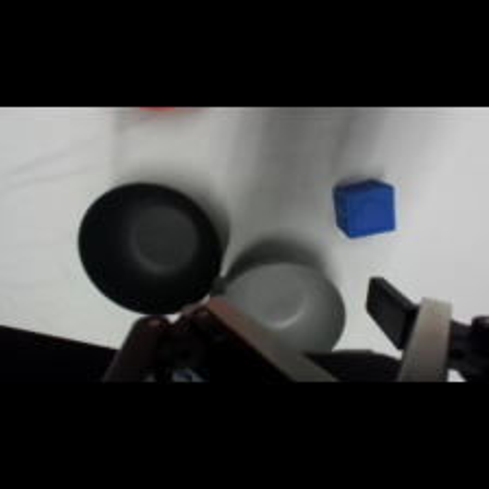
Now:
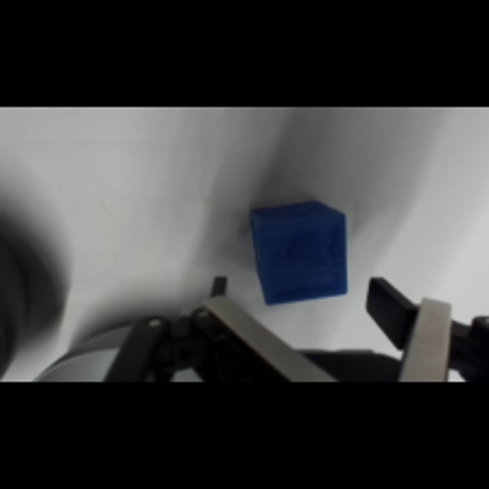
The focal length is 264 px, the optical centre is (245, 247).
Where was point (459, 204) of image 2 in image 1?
[464, 176]
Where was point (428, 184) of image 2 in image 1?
[444, 166]
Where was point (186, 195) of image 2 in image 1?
[299, 182]
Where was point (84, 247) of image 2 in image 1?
[242, 214]
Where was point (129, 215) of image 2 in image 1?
[267, 194]
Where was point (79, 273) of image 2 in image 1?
[238, 229]
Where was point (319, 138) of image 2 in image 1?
[376, 144]
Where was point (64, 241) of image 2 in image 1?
[232, 211]
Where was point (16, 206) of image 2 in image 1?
[210, 193]
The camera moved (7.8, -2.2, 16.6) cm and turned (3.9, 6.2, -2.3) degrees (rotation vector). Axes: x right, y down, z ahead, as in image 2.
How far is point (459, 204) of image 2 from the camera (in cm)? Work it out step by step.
In image 1: (464, 176)
Lens distortion: small
Corrected for the turn = (464, 176) rotated by (-3.9, -6.2, 2.3) degrees = (419, 207)
Parallax in x = 419 − 459 = -40 px
Pixels from centre = 419 − 245 = 174 px
Depth = (focal length × move right − pixels from centre × move ahead) ÷ parallax = (264 × 7.8 − 174 × 16.6) ÷ (-40) = (2059.2 − 2888.4) ÷ (-40) = -829.2 ÷ (-40) = 20.7 cm
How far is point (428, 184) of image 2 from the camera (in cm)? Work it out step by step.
In image 1: (444, 166)
Lens distortion: small
Corrected for the turn = (444, 166) rotated by (-3.9, -6.2, 2.3) degrees = (402, 197)
Parallax in x = 402 − 428 = -26 px
Pixels from centre = 402 − 245 = 157 px
Depth = (focal length × move right − pixels from centre × move ahead) ÷ parallax = (264 × 7.8 − 157 × 16.6) ÷ (-26) = (2059.2 − 2606.2) ÷ (-26) = -547 ÷ (-26) = 21.0 cm
